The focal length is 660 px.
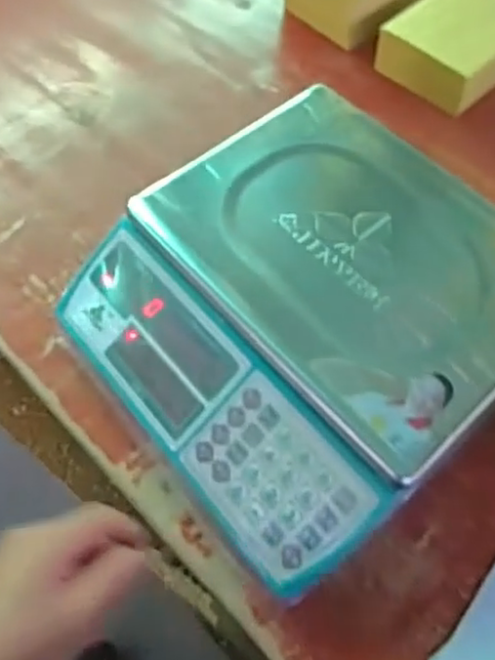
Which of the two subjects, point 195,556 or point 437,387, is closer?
point 437,387

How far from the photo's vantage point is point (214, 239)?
20.29 inches

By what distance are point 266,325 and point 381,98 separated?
1.223 feet

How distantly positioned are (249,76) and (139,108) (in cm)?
13.5

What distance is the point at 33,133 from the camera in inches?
27.58

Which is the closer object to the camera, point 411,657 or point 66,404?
point 411,657

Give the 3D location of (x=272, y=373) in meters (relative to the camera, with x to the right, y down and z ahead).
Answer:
(0.018, 0.028, 0.478)

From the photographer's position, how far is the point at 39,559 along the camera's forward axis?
0.410 metres

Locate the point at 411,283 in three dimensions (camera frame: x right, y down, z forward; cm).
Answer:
(12.1, -3.6, 49.4)

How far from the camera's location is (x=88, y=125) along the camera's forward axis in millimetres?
713

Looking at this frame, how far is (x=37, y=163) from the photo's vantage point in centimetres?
68.2

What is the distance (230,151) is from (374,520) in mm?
302

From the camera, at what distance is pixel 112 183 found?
67.7 cm

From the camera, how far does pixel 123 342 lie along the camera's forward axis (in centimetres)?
53.2

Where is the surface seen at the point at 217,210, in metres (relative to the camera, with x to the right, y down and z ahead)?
(-0.024, -0.097, 0.524)

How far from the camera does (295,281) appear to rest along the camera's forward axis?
19.60 inches

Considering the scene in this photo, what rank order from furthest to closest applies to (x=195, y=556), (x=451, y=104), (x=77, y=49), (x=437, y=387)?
(x=77, y=49) > (x=451, y=104) > (x=195, y=556) > (x=437, y=387)

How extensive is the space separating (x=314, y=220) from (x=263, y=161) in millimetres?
69

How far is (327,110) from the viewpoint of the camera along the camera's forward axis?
1.867 ft

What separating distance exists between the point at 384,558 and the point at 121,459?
20.8cm

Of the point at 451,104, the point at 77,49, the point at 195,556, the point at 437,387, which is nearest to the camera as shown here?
the point at 437,387

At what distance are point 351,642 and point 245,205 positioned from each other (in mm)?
316

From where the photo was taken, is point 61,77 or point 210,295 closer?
point 210,295
